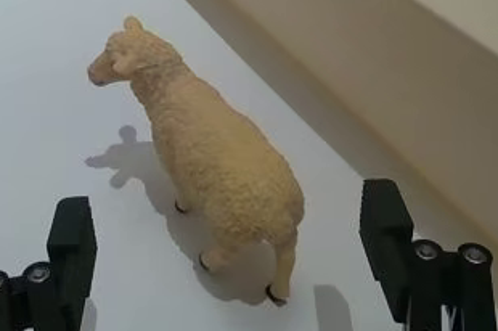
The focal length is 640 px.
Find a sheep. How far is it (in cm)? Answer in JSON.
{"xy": [216, 171], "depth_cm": 19.3}
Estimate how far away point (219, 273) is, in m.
0.224
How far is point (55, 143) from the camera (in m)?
0.264
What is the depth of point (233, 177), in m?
0.189
